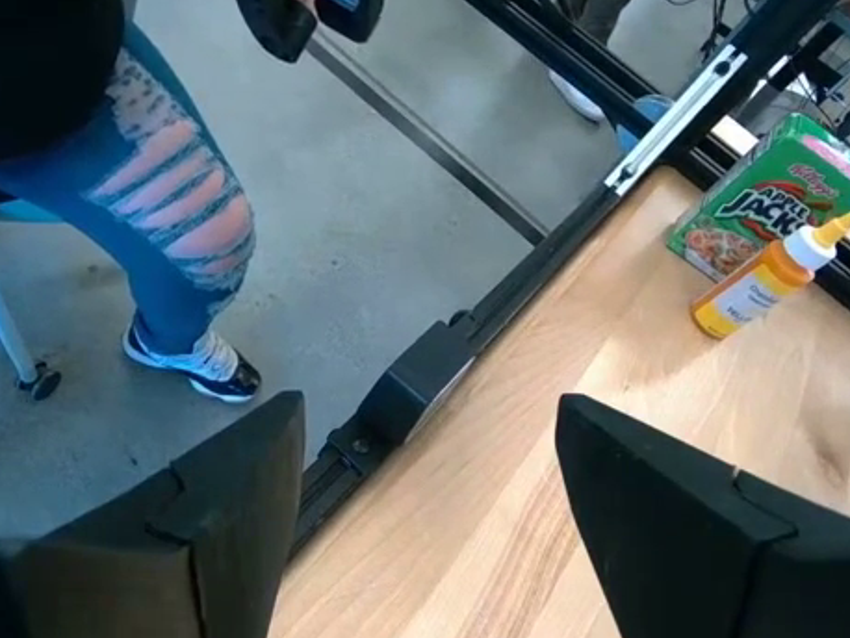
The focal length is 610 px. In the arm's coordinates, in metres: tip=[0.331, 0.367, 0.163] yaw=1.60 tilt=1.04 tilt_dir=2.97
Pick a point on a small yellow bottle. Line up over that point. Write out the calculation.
Small yellow bottle: pixel (758, 290)
Where the gripper would land: (265, 616)
Gap right in the picture ≈ 0.303 m
Gap up in the picture ≈ 0.212 m
Picture right, in the arm's axes = (cos(yaw), sin(yaw)) = (cos(1.60), sin(1.60)) = (-0.029, 1.000)
Picture up, in the arm's axes = (-sin(yaw), cos(yaw)) = (-1.000, -0.029)
Move = gap right * picture right + gap up * picture up = 0.303 * (-0.029, 1.000) + 0.212 * (-1.000, -0.029) = (-0.221, 0.297) m
Target = tip + move = (0.331, 0.367) + (-0.221, 0.297) = (0.110, 0.664) m
Length of the move = sqrt((-0.221)^2 + 0.297^2) = 0.370 m
Lined up before moving (within 0.02 m)? 0.370 >= 0.02, so no
